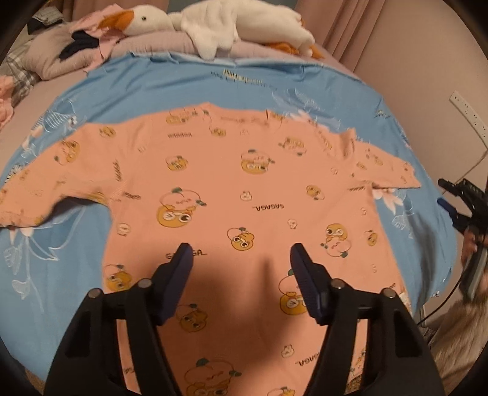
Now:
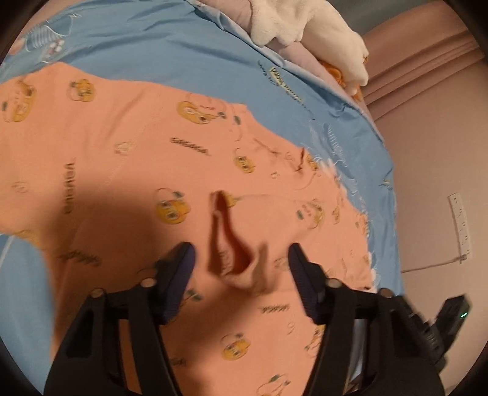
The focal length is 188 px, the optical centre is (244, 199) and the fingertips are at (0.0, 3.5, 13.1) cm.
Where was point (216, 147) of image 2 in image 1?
[196, 130]
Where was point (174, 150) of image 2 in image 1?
[171, 140]
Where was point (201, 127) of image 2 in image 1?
[183, 124]
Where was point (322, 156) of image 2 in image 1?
[291, 110]
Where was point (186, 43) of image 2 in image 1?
[156, 85]
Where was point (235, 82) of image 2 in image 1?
[198, 93]
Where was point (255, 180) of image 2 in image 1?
[229, 138]
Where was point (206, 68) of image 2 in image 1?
[175, 94]
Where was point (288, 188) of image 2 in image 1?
[259, 136]
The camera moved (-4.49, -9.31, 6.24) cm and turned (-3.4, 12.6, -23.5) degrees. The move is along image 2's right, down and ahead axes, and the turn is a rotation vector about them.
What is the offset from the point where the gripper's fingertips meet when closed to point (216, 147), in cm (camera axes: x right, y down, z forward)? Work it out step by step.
Same point in image 1: (196, 130)
Lens distortion: too large to triangulate
Depth ~ 15.8 cm
Right of the camera ~ -2.5 cm
Down from the camera ~ -4.5 cm
Offset = (right, down, depth) - fingertips = (-2.5, -4.5, 15.8) - (0.0, 3.5, 13.1) = (-2.5, -8.0, 2.7) cm
Between the fingers? no
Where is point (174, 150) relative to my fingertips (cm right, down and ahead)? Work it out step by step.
Same point in image 1: (171, 140)
Lens distortion: too large to triangulate
Depth ~ 13.2 cm
Right of the camera ~ -5.3 cm
Down from the camera ~ -3.7 cm
Offset = (right, down, depth) - fingertips = (-5.3, -3.7, 13.2) - (0.0, 3.5, 13.1) = (-5.3, -7.2, 0.1) cm
Between the fingers? no
